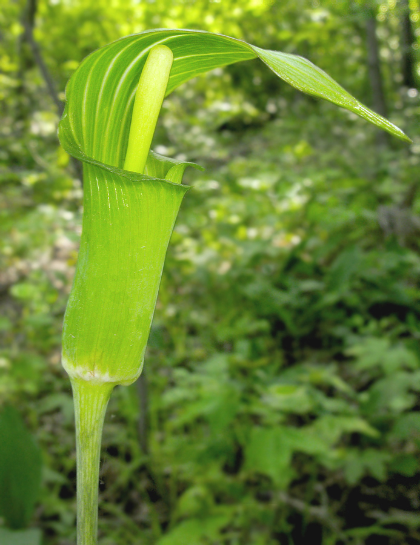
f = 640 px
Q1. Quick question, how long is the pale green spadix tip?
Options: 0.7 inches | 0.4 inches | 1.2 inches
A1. 1.2 inches

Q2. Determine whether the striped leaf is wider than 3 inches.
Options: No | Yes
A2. No

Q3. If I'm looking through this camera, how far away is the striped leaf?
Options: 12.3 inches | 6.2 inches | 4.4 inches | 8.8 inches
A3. 6.2 inches

